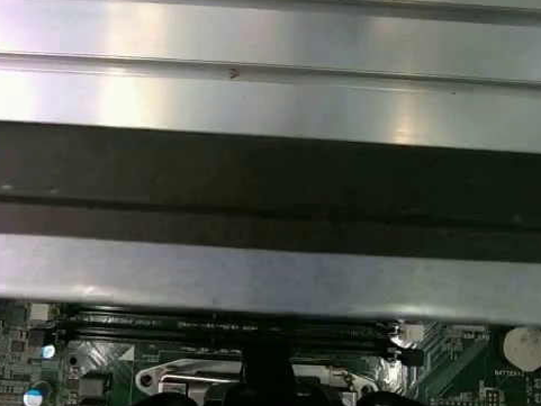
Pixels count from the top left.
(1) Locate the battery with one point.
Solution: (526, 343)
